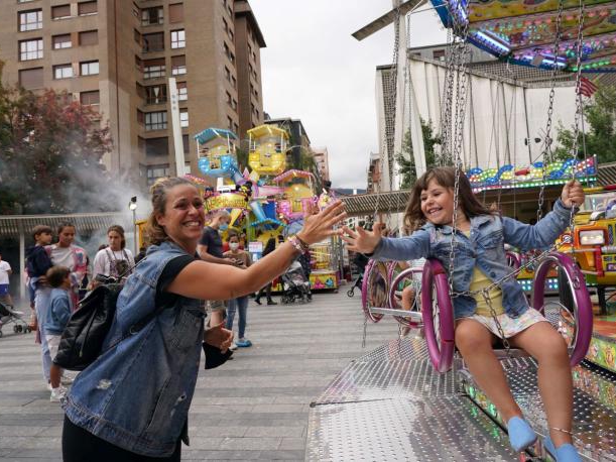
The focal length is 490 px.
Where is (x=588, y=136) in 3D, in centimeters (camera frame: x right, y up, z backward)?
(1422, 478, -2519)

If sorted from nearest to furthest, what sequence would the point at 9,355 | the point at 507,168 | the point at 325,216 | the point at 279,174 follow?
the point at 325,216 < the point at 9,355 < the point at 507,168 < the point at 279,174

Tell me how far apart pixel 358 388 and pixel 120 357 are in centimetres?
199

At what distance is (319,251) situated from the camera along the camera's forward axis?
17.4 m

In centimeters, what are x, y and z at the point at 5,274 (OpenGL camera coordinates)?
(-856, -124, -1382)

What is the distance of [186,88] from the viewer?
140 ft

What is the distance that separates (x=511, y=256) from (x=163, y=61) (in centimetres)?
4428

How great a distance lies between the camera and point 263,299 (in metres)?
16.2

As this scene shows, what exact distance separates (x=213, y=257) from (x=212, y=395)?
177 cm

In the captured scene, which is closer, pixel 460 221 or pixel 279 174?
pixel 460 221

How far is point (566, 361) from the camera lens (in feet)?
7.02

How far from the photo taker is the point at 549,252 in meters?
2.39

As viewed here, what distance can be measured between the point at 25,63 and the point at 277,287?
3309cm

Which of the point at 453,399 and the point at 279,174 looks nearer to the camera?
the point at 453,399

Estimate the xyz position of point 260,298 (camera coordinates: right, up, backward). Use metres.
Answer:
(-1.45, -2.05, -15.06)

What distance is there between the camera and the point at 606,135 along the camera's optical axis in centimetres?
2407

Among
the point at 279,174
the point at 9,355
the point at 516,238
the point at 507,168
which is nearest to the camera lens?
the point at 516,238

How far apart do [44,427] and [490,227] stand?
4.09 metres

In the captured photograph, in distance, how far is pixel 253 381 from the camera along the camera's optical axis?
5.46 m

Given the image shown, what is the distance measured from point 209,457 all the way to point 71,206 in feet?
87.2

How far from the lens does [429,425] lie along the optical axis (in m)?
2.61

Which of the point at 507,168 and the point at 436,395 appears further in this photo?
the point at 507,168

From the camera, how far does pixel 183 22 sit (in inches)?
1702
